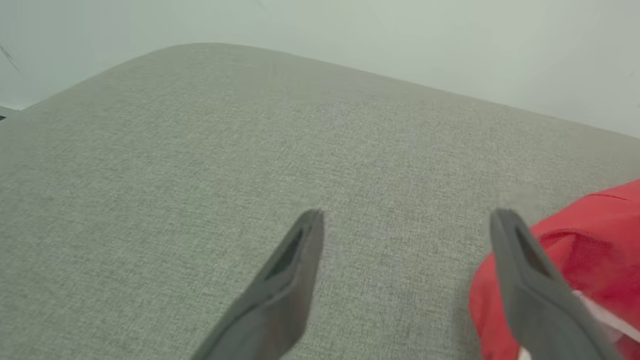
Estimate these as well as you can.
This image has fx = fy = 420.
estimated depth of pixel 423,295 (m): 0.203
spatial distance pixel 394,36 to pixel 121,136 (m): 0.428
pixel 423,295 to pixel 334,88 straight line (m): 0.255
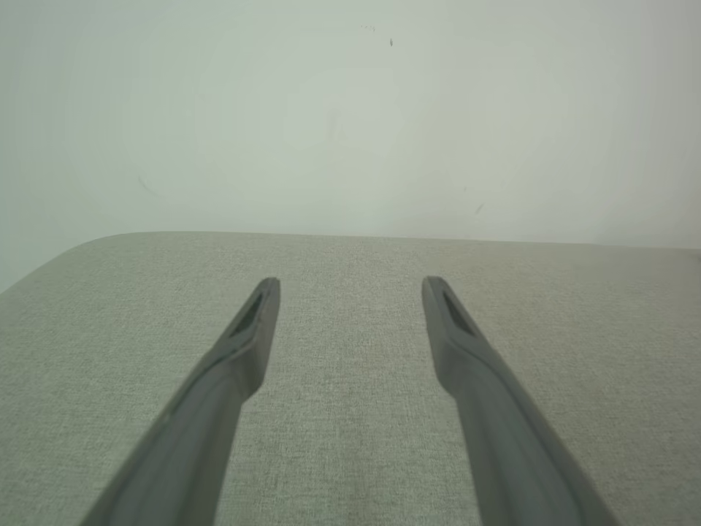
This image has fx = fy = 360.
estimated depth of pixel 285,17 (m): 0.528
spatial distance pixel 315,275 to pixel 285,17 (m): 0.417
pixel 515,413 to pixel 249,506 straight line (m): 0.170
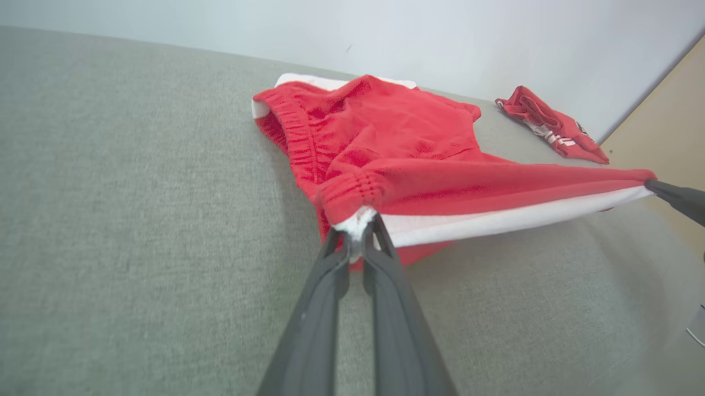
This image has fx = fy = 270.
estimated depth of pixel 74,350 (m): 0.105
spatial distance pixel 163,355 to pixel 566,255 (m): 0.323
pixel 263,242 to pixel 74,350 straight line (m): 0.095
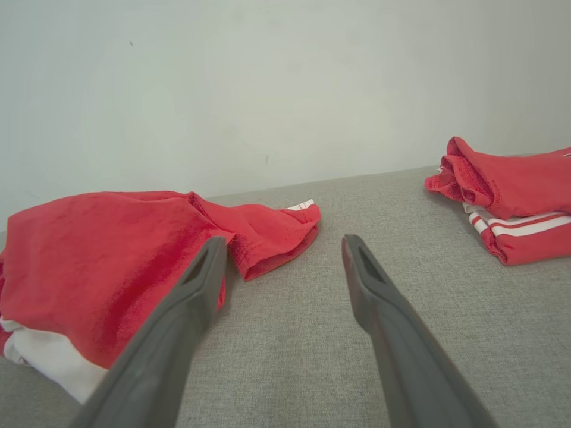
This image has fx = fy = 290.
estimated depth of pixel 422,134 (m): 0.563
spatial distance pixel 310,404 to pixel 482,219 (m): 0.206
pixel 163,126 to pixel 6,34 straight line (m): 0.329
